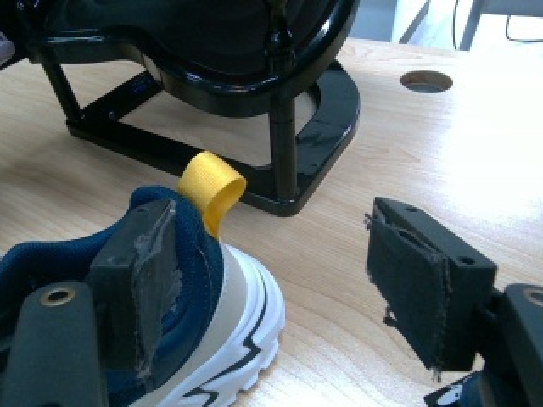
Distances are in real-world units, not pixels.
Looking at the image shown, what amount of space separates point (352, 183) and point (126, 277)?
0.24 m

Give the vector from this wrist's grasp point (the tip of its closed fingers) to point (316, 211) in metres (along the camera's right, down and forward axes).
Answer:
(0.033, -0.001, 0.159)

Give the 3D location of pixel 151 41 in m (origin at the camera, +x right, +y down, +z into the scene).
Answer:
(-0.078, -0.106, 0.234)

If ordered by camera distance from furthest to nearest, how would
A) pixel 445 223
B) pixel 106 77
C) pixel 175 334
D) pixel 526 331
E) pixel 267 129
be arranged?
pixel 106 77 > pixel 267 129 > pixel 445 223 > pixel 175 334 > pixel 526 331

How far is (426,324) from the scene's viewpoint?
8.0cm

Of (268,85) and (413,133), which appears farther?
(413,133)

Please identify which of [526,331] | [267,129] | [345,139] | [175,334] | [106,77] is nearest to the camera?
[526,331]

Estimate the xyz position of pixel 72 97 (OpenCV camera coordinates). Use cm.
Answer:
(-19.9, -10.6, 35.0)

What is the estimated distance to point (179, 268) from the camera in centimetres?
11.1

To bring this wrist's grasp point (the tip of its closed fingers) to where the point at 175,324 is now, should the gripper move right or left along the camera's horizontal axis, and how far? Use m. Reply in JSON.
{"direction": "left", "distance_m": 0.033}

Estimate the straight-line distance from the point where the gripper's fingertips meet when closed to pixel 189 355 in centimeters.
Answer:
6.7

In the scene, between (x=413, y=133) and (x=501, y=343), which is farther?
(x=413, y=133)

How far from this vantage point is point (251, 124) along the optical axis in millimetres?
355

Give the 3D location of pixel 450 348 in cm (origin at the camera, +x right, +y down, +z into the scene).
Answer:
(3.5, 2.9, 7.6)

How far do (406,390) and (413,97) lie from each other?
0.915 ft

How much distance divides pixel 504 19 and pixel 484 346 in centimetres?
242.6

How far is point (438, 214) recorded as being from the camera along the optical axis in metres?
0.26

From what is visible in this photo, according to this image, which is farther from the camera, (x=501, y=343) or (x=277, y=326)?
(x=277, y=326)

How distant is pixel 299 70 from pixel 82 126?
0.840 feet

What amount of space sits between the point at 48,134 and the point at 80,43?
153mm

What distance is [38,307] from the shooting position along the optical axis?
2.32 inches

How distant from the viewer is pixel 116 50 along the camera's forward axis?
0.25 metres

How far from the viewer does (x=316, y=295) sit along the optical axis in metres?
0.22

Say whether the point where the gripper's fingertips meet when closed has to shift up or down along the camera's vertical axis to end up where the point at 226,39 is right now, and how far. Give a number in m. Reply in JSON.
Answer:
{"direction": "up", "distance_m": 0.107}

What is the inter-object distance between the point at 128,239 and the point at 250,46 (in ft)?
0.57

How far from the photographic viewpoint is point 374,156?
31.1cm

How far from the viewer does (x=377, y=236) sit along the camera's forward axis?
98 millimetres
